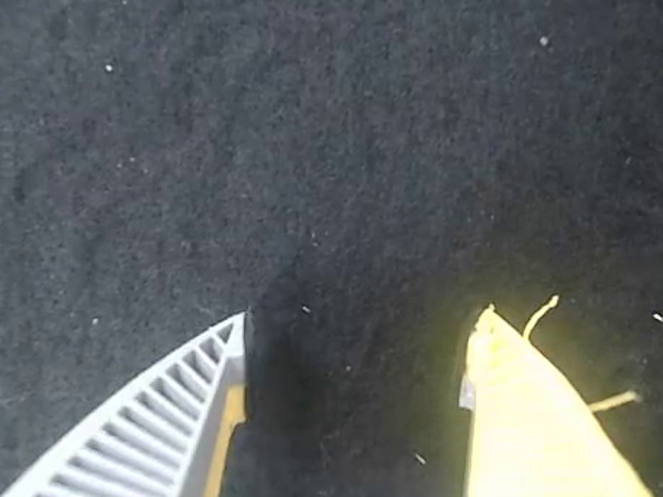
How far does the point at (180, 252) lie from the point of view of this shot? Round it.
13 cm

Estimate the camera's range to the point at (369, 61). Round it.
13 cm

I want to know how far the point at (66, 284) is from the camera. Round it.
13 cm

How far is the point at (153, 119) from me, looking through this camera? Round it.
13 cm

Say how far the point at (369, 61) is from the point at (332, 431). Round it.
7 cm

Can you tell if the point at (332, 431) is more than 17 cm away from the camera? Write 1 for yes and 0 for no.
0

